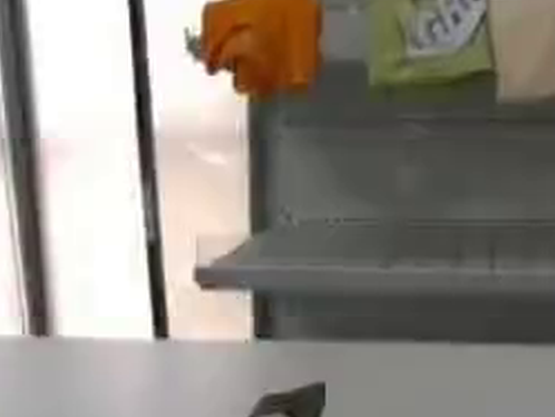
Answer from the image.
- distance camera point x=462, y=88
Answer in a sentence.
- The distance from the camera to point x=462, y=88 is 1093 mm.
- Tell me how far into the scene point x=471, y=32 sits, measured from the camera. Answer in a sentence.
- The distance from the camera to point x=471, y=32 is 1077 mm.
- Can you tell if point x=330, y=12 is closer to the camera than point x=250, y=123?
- Yes
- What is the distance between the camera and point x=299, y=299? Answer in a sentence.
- Point x=299, y=299 has a depth from the camera of 1580 mm.
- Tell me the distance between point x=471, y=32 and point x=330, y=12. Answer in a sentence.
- A straight line from point x=471, y=32 to point x=330, y=12 would be 235 mm long.
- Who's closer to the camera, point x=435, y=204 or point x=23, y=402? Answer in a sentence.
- From the camera's viewpoint, the closer of point x=435, y=204 and point x=23, y=402 is point x=23, y=402.
